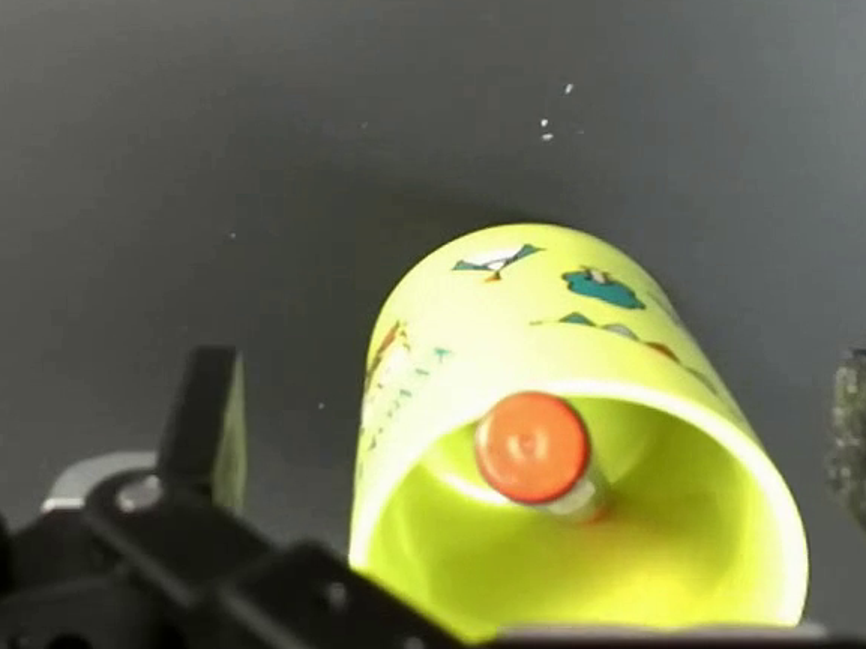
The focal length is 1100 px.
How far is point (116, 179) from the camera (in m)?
0.293
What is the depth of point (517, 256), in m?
0.265
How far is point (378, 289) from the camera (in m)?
0.300
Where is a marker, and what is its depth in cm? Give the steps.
Position in the image: (529, 439)
Endpoints: (518, 394), (550, 513)
Apparent size = sqrt((550 - 518)^2 + (513 - 394)^2) = 123 px
True size ≈ 2.0 cm
Depth = focal length * true size / apparent size = 1100 * 2.0 / 123 = 17.9 cm
